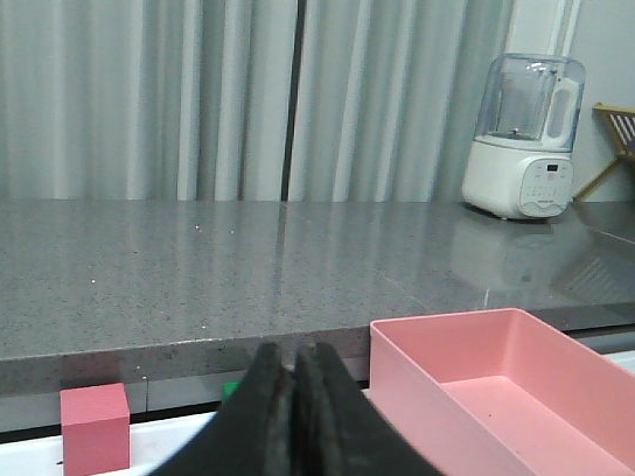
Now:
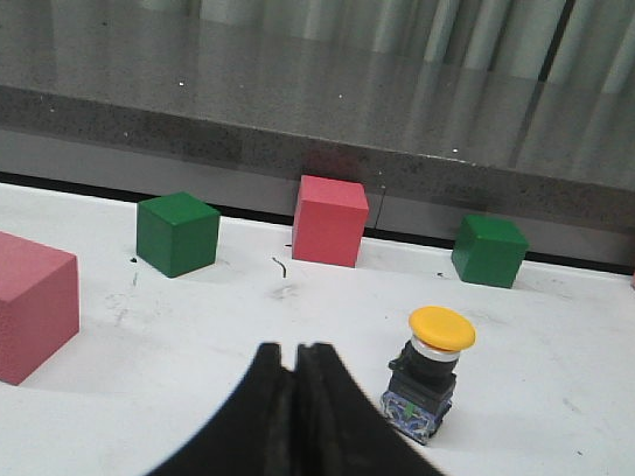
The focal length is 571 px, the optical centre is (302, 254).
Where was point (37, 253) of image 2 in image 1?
out of view
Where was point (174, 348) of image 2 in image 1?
out of view
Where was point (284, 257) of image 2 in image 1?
out of view
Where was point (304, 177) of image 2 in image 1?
[63, 393]
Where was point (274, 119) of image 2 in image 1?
[23, 339]
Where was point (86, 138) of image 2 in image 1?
out of view
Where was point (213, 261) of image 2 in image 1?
out of view
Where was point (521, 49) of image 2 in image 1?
[260, 178]
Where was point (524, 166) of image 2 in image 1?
[264, 326]
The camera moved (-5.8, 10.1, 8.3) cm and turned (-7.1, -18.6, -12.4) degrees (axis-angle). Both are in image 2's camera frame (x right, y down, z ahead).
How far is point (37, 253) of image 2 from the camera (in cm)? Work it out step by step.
Match in image 1: out of view, so can't triangulate
Estimated depth ≈ 34.6 cm
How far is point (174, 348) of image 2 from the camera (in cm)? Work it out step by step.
Match in image 1: out of view, so can't triangulate
Estimated depth ≈ 38.3 cm
